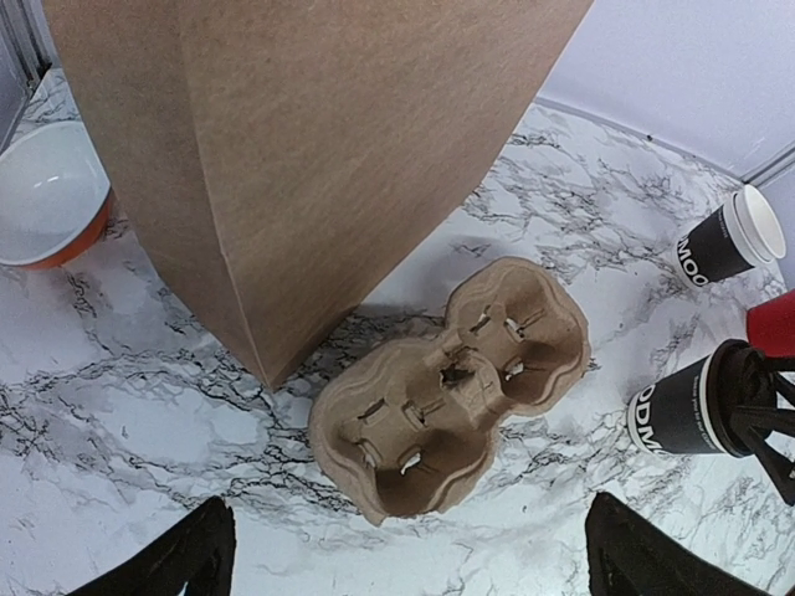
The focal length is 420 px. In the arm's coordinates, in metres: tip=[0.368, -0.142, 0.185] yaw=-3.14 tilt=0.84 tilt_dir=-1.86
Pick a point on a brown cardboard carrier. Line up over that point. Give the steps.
Brown cardboard carrier: pixel (404, 435)
Going straight down, the gripper lands at: (335, 487)
Error right in the picture ≈ 0.052 m
Error up in the picture ≈ 0.033 m
Picture right, in the arm's axes = (cos(yaw), sin(yaw)) = (cos(-3.14), sin(-3.14)) = (-1.000, -0.002)
Picture up, in the arm's axes = (-sin(yaw), cos(yaw)) = (0.002, -1.000)
Move = error right × picture right + error up × picture up = 0.052 × (-1.000, -0.002) + 0.033 × (0.002, -1.000) = (-0.052, -0.033) m
Target = tip + move = (0.368, -0.142) + (-0.052, -0.033) = (0.316, -0.175) m
Distance to move = √((-0.052)² + (-0.033)²) = 0.062 m
Already lined up (within 0.02 m)? 0.062 ≥ 0.02, so no
